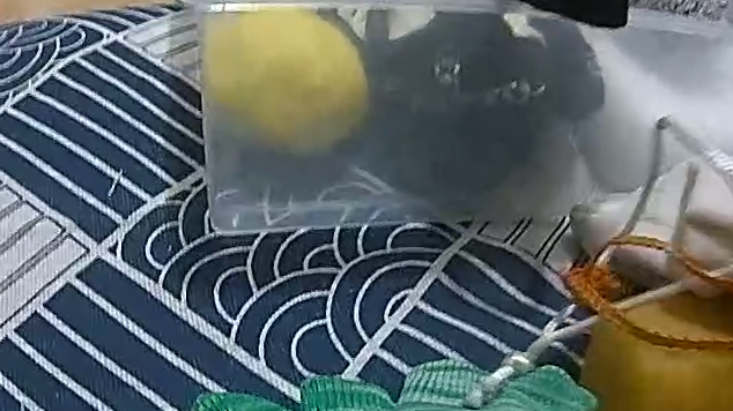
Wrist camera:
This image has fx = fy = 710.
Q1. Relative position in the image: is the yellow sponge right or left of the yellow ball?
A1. right

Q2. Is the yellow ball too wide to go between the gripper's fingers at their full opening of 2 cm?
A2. yes

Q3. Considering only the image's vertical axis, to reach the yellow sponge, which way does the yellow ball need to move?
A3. down

